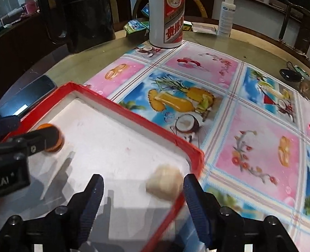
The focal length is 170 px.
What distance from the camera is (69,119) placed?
0.679 feet

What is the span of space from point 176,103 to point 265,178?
156mm

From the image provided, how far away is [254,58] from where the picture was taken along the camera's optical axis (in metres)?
0.359

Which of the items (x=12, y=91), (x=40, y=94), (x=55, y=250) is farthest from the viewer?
(x=12, y=91)

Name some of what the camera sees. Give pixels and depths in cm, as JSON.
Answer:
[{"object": "red-rimmed white tray", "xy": [144, 121], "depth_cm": 17.5}]

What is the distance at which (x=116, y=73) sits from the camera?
0.917 feet

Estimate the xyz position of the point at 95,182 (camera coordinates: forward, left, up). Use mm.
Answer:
(103, 39, -37)

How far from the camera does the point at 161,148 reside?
0.601 feet

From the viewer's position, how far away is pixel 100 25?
391 mm

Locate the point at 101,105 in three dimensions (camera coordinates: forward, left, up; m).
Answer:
(0.204, 0.067, 0.026)

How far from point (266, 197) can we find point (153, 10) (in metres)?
0.364

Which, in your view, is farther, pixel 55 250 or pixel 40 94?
pixel 40 94

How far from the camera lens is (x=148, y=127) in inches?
6.99

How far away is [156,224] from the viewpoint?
0.450ft

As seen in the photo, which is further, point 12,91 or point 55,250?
point 12,91

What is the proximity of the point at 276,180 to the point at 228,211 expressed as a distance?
146 mm

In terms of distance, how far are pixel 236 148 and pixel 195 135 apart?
5.6cm

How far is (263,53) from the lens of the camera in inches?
15.40
